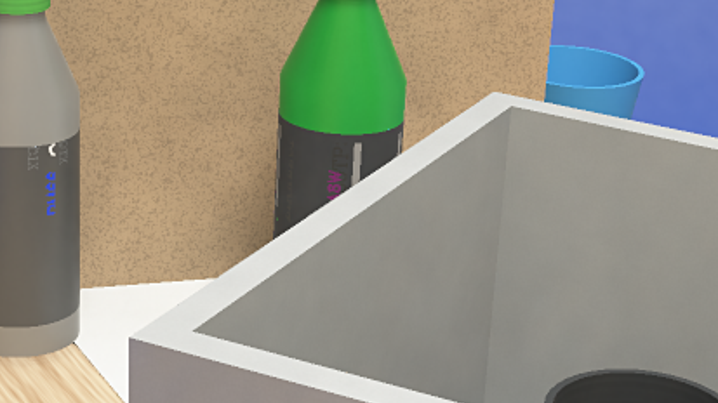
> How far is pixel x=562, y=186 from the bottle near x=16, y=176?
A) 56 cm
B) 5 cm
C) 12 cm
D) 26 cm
D
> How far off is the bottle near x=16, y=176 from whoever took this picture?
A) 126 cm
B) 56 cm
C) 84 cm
C
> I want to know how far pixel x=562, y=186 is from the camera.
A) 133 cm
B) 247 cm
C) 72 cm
C
